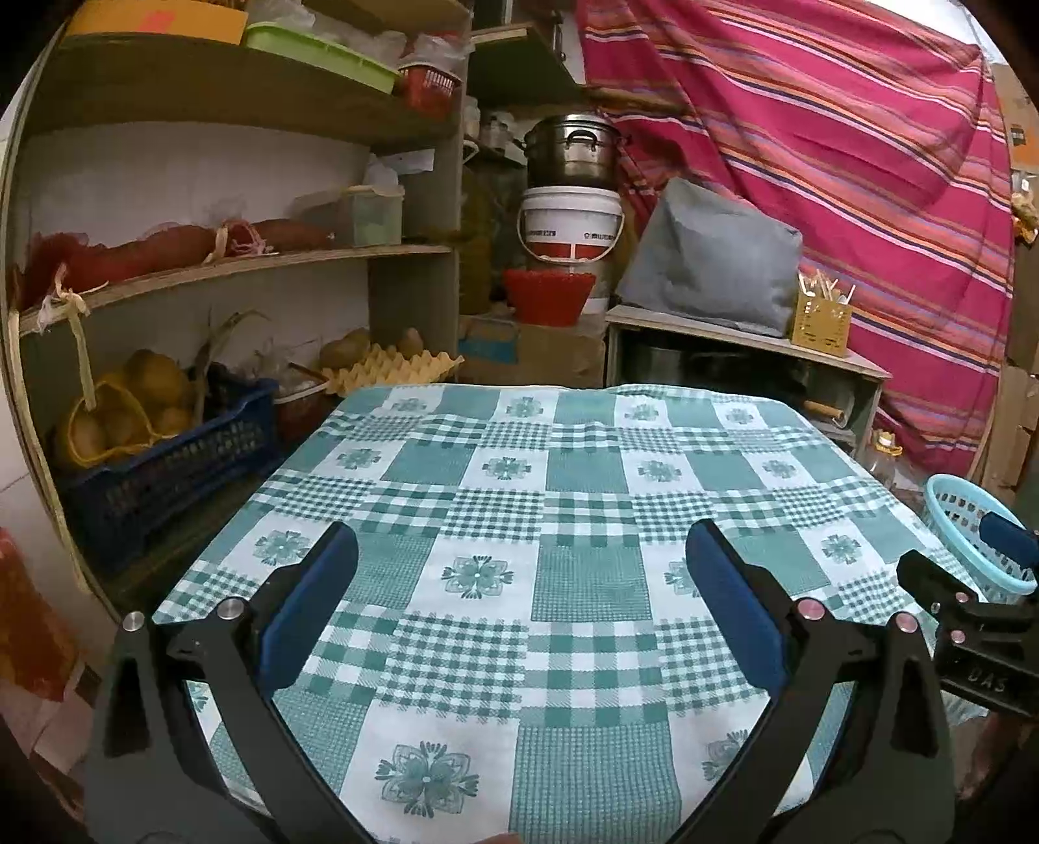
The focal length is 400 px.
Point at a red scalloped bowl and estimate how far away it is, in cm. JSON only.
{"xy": [546, 297], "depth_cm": 90.2}
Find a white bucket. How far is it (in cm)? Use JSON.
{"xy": [564, 224], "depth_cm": 100.6}
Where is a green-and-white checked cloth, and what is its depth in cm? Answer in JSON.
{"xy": [521, 660], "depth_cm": 19.7}
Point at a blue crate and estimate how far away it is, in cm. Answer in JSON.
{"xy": [193, 476], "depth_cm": 36.7}
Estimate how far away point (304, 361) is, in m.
0.797
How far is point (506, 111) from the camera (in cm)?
111.6
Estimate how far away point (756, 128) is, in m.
0.828
